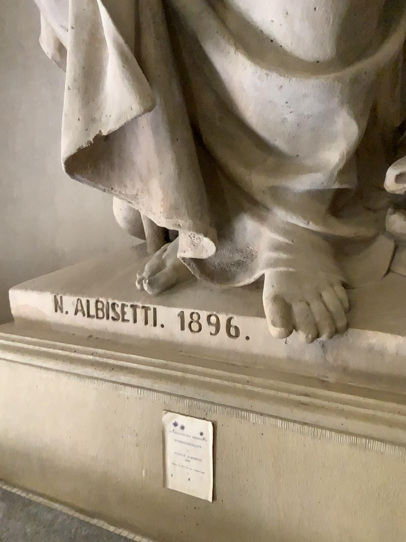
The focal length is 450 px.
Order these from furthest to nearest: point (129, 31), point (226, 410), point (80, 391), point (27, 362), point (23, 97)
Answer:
point (23, 97)
point (27, 362)
point (80, 391)
point (226, 410)
point (129, 31)

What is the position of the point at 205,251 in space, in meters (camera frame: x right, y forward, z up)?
(0.00, 1.12, 0.04)

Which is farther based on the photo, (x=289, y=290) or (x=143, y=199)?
(x=143, y=199)

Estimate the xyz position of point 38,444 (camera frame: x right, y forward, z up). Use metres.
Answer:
(-0.51, 1.39, -0.54)

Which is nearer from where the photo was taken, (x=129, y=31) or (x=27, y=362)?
(x=129, y=31)

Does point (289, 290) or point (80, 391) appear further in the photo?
point (80, 391)

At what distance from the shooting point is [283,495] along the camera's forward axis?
3.40ft

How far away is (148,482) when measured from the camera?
1.21 metres

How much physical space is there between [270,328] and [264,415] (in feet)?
0.66

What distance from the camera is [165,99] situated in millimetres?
994

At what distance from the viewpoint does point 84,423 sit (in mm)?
1291

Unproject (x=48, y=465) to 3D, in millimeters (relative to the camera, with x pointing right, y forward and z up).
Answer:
(-473, 1381, -598)

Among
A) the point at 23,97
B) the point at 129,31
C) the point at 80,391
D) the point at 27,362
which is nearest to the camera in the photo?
the point at 129,31

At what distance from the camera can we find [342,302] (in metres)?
1.05

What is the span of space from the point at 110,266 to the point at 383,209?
0.84 meters

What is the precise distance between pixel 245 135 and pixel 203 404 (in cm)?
67

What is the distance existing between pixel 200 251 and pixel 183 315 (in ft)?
0.62

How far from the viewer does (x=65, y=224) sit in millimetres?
2287

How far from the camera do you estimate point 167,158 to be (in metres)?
1.00

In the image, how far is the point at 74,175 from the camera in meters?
1.12

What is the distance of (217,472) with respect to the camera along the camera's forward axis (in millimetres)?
1110

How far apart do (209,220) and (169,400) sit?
47 centimetres

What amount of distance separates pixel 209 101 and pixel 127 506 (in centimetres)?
110
